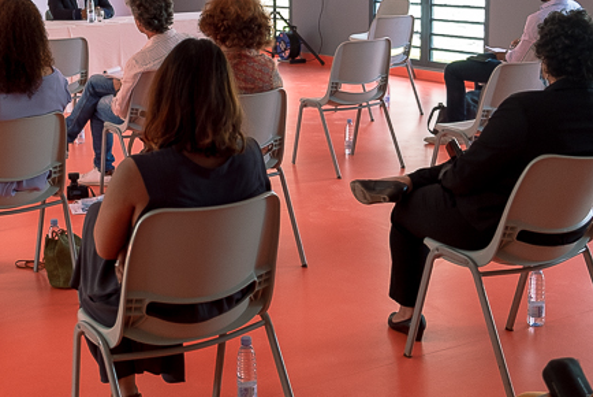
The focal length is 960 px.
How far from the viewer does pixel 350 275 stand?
447cm

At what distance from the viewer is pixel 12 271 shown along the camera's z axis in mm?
4547

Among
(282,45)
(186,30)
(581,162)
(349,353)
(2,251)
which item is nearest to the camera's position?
(581,162)

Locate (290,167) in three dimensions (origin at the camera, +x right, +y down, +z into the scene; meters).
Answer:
(-0.05, -0.21, 6.62)

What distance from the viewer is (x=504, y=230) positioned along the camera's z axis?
3104mm

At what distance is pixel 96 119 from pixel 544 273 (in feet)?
9.55

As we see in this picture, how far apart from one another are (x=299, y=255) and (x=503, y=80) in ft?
5.64

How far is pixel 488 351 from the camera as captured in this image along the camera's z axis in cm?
365

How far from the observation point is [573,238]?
10.8 feet

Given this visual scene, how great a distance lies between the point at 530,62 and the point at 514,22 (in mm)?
4514

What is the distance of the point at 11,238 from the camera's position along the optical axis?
506 cm

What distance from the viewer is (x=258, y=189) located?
275 centimetres

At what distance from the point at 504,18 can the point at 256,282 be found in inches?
317

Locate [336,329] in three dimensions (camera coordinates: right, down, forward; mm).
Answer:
(156, 516, 3849)

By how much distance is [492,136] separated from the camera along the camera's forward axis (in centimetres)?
312

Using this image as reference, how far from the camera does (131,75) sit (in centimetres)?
500

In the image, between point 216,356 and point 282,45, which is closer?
point 216,356

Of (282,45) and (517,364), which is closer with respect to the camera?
(517,364)

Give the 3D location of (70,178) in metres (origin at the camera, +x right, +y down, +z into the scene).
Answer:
(-1.36, -0.12, 5.68)

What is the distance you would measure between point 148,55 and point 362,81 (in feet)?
5.99

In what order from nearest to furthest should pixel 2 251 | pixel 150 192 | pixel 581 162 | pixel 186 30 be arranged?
pixel 150 192 < pixel 581 162 < pixel 2 251 < pixel 186 30

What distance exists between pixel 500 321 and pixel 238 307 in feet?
5.26

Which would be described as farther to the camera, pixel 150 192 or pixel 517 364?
pixel 517 364
